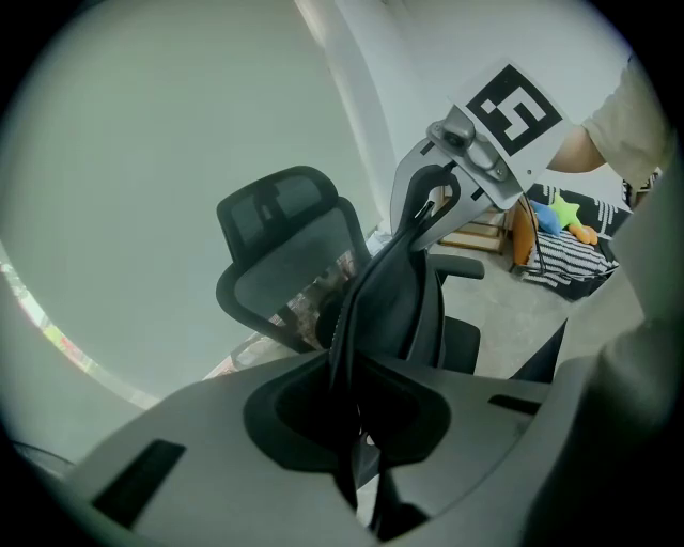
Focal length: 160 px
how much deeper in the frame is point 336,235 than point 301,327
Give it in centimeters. 8.5
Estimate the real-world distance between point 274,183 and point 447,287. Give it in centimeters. 149.0
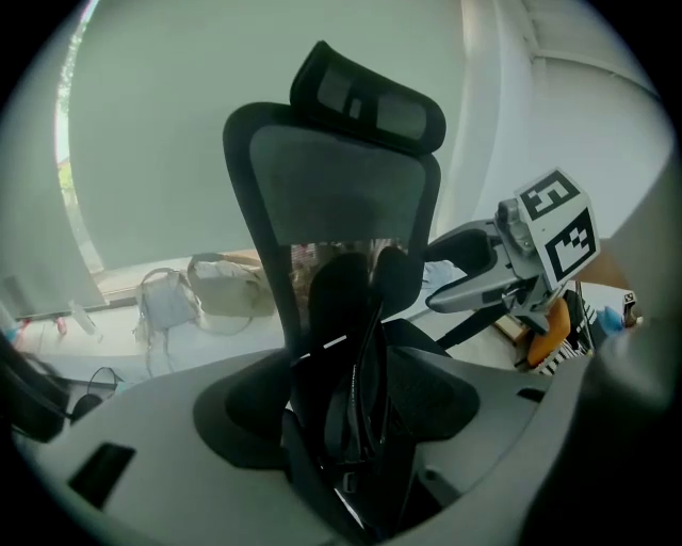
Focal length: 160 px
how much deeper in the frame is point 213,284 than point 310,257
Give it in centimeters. 17.5
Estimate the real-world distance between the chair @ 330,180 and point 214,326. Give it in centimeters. 66.2
